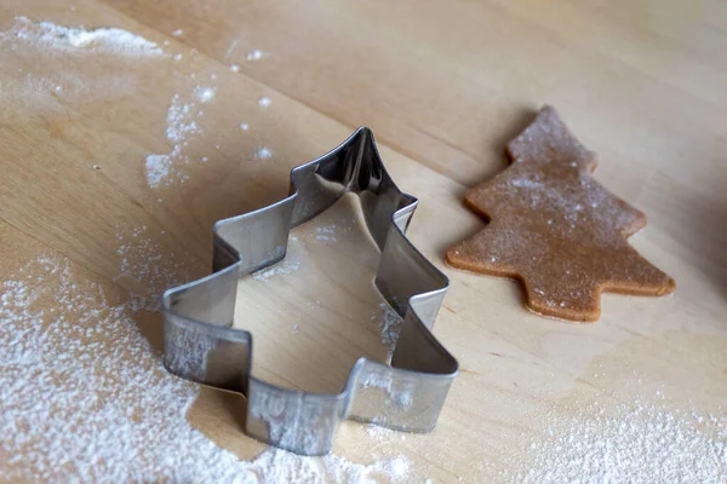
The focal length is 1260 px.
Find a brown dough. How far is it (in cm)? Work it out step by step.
Pixel: (556, 226)
Edges: (508, 144), (614, 292)
Span in the image = √((614 - 508)² + (292 - 144)²) = 182 px
True span ≈ 4.9 cm
Distance from the camera = focal length · true span / span in the image = 1260 · 4.9 / 182 = 33.9 cm
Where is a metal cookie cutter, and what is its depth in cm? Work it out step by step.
Pixel: (267, 247)
Edges: (274, 443), (371, 133)
Span in the image = √((371 - 274)² + (443 - 133)²) = 325 px
True span ≈ 7.5 cm
Distance from the camera = focal length · true span / span in the image = 1260 · 7.5 / 325 = 29.1 cm
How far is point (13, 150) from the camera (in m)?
0.33
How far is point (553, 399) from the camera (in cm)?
30.5
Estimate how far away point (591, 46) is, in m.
0.40
